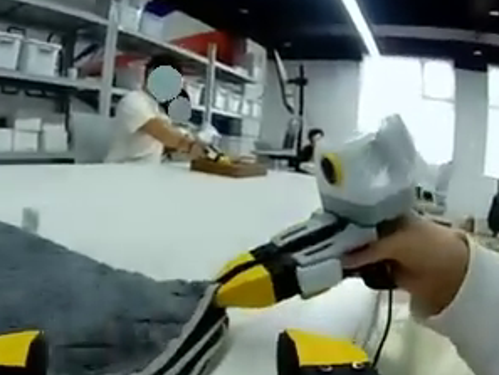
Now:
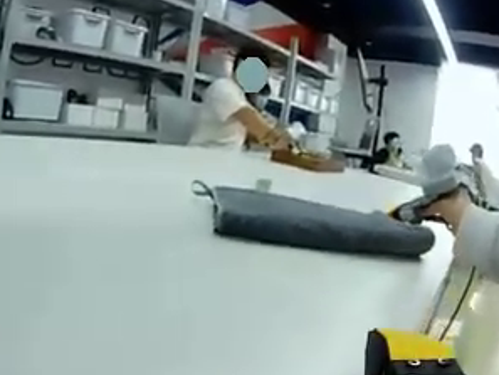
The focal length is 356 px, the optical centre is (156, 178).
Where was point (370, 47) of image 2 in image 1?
[289, 48]
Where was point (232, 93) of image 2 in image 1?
[142, 105]
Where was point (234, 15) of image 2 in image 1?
[149, 27]
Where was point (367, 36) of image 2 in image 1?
[285, 37]
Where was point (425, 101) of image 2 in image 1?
[349, 96]
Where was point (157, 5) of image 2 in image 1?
[72, 22]
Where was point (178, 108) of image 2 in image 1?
[97, 125]
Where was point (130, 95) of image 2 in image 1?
[48, 114]
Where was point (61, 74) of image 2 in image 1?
out of view
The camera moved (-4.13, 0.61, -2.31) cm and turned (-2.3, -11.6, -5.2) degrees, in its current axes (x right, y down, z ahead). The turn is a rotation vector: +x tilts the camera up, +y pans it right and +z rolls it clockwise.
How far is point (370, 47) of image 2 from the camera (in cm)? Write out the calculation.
Match in image 1: (289, 48)
Lens distortion: too large to triangulate
Depth ≈ 517.2 cm
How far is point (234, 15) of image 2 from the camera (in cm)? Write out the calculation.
Match in image 1: (149, 27)
Lens distortion: too large to triangulate
Depth ≈ 318.9 cm
